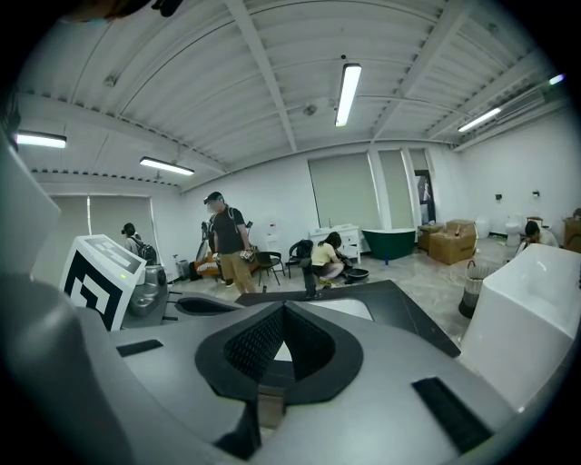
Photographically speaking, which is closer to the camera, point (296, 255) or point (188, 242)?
point (296, 255)

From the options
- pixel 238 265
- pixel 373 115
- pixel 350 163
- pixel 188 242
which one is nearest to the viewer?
pixel 238 265

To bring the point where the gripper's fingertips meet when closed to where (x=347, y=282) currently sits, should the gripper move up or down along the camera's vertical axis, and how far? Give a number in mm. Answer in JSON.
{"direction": "down", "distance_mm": 751}

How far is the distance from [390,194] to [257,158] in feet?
11.384

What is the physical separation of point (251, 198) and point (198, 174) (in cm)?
182.0

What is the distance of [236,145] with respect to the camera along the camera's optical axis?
2.530 m

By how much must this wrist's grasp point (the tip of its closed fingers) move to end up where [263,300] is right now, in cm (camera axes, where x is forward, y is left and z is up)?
(56.2, 11.7, -29.8)

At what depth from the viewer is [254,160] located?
10.309 ft

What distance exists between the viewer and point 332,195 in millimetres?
3193

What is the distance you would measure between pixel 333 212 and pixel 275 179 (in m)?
1.648

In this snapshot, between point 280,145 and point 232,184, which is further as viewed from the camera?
point 232,184

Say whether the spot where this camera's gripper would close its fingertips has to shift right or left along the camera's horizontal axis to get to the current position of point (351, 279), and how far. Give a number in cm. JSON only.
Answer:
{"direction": "right", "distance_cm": 103.6}

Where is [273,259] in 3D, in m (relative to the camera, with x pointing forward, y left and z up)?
(2.670, 0.275, -0.526)

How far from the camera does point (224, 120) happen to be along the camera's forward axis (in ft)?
5.690

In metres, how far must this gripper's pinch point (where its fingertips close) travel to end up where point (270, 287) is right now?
2.539

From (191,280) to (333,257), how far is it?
3.762 metres

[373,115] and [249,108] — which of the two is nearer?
[249,108]

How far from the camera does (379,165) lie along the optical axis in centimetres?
283.0

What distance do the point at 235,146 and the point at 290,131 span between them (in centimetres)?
123.3

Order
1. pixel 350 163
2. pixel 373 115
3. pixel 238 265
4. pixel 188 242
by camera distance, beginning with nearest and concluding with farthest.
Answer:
pixel 238 265
pixel 373 115
pixel 350 163
pixel 188 242

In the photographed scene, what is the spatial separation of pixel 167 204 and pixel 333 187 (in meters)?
4.668

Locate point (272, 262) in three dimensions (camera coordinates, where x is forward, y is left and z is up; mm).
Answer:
(2580, 283, -561)

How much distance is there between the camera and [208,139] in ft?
6.751

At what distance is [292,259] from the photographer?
2742mm

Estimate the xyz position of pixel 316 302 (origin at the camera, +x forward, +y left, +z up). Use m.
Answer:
(0.572, -0.129, -0.316)

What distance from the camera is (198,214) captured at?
376.4 cm

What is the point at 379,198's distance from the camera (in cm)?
295.7
